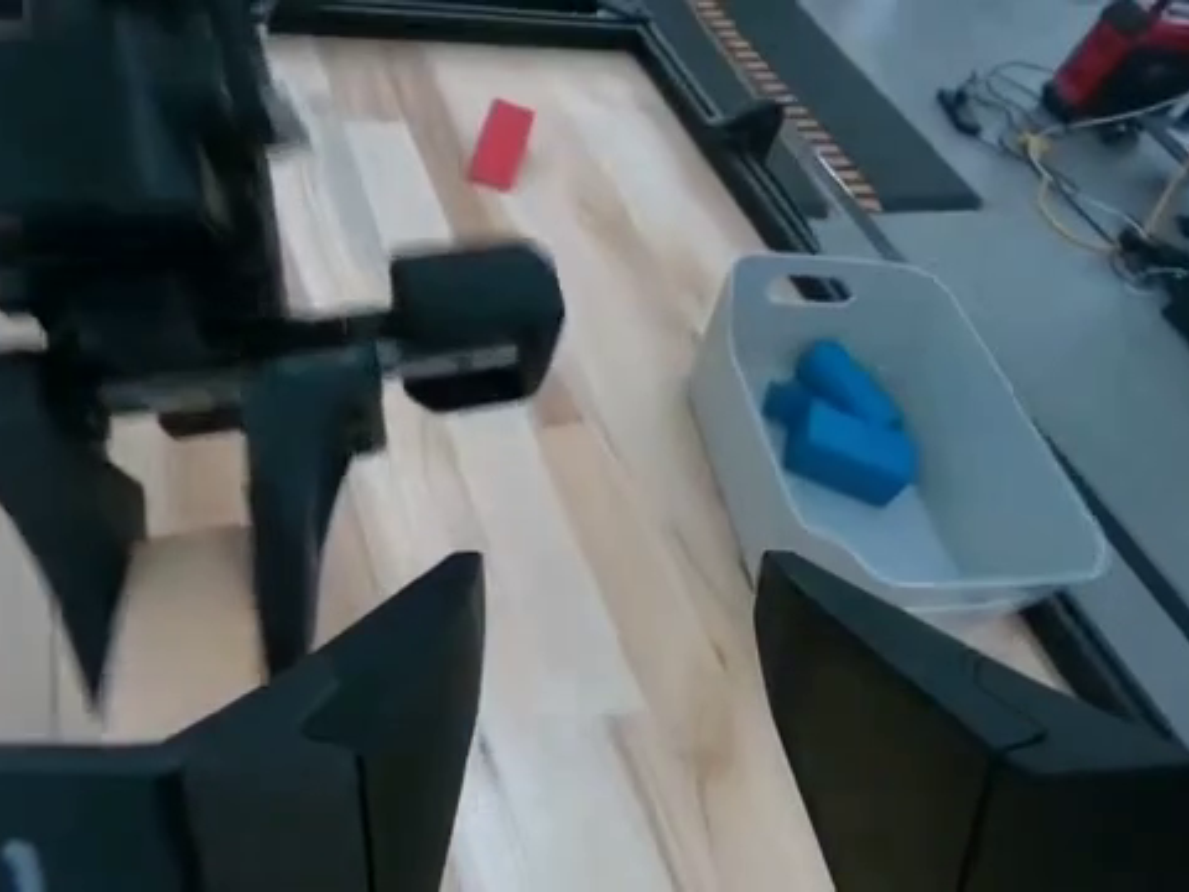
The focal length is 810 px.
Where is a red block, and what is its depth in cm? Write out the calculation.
Pixel: (506, 125)
Edges: (488, 184), (515, 104)
Apparent span = √((515 - 488)² + (184 - 104)²) = 84 px
True span ≈ 6.0 cm
Depth = focal length · true span / apparent span = 810 · 6.0 / 84 = 57.9 cm
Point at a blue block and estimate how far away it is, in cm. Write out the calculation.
Pixel: (838, 380)
Edges: (806, 349), (882, 425)
Apparent span = √((882 - 806)² + (425 - 349)²) = 107 px
True span ≈ 6.0 cm
Depth = focal length · true span / apparent span = 810 · 6.0 / 107 = 45.4 cm
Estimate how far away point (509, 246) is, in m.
0.19
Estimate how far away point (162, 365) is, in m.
0.18
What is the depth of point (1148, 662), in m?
1.54
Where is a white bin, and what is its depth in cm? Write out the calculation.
Pixel: (987, 536)
Edges: (721, 486), (1012, 389)
Apparent span = √((1012 - 721)² + (486 - 389)²) = 307 px
True span ≈ 15.5 cm
Depth = focal length · true span / apparent span = 810 · 15.5 / 307 = 40.9 cm
